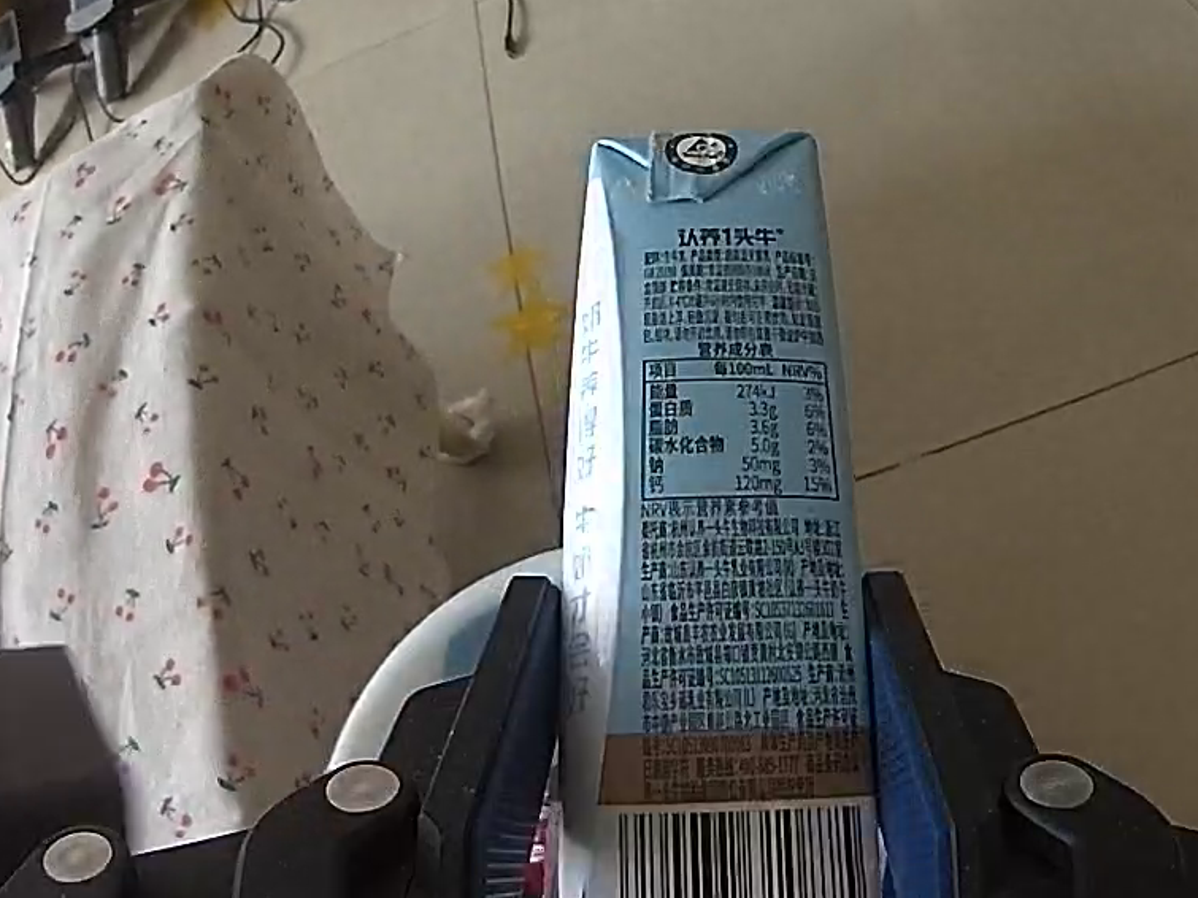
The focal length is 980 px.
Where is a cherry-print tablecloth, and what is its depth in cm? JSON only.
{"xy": [102, 383], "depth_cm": 34.3}
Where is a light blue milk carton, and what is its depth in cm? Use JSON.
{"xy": [721, 510], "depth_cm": 11.0}
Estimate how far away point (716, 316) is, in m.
0.125
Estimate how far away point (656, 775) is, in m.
0.094
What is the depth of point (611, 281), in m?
0.127
